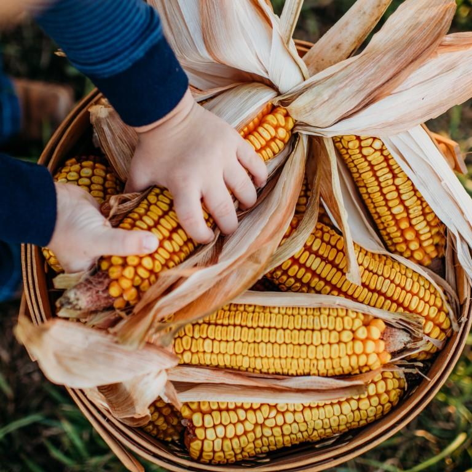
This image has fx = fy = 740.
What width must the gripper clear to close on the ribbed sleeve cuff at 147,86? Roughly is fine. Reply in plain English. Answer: It's about 50 millimeters across.
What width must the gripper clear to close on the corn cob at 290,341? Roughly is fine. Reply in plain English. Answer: It's about 48 millimeters across.
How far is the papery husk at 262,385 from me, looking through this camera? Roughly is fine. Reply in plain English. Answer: Close to 533 millimeters.
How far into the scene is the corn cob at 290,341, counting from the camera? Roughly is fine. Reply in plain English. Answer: That's 532 millimeters.
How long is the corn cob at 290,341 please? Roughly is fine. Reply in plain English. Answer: Roughly 169 millimeters at its longest.
